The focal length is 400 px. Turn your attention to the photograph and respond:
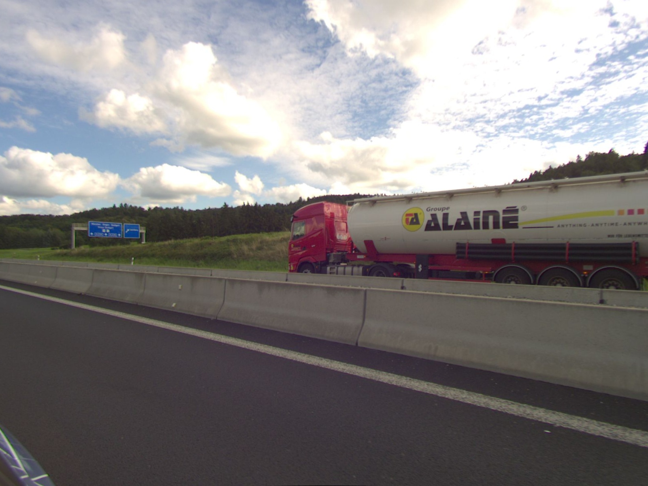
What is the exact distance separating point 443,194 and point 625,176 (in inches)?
208

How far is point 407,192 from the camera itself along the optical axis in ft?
51.7

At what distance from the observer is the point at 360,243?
1689 centimetres

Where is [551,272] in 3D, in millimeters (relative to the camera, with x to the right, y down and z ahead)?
(7074, 885, 12479)

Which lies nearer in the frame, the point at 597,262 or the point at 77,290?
the point at 597,262

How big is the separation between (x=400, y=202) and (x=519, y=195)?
4432mm

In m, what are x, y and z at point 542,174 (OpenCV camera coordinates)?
(6.69, -2.05, 12.33)

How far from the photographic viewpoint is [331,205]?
59.2ft

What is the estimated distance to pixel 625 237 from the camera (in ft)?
36.3

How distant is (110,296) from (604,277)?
13.9 m

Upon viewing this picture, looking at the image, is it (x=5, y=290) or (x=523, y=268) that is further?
(x=5, y=290)

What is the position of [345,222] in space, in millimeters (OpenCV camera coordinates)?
(920, -844, 17276)

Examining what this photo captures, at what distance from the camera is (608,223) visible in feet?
36.8

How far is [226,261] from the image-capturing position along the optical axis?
39901 mm

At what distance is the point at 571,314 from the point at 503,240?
9.44 meters

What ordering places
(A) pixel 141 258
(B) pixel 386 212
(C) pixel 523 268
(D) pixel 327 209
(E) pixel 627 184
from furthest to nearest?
(A) pixel 141 258
(D) pixel 327 209
(B) pixel 386 212
(C) pixel 523 268
(E) pixel 627 184

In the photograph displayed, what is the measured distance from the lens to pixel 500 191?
13.5 m

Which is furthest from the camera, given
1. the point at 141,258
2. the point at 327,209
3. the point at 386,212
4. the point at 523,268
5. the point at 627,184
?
the point at 141,258

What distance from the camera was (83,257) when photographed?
65689mm

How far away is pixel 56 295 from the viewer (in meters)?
13.3

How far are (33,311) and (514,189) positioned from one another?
46.6 ft

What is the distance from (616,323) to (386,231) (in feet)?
43.3

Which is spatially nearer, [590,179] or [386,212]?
[590,179]
